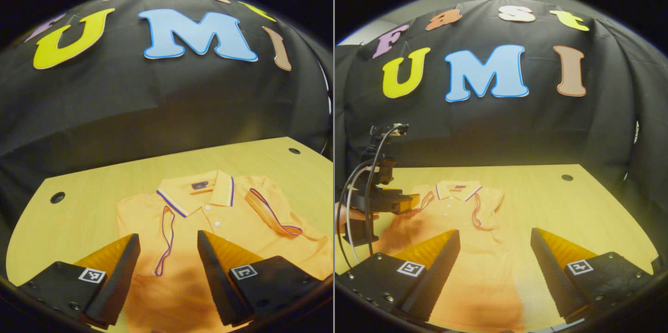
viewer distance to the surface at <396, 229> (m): 0.315
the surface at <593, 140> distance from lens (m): 0.643
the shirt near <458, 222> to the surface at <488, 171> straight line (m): 0.347
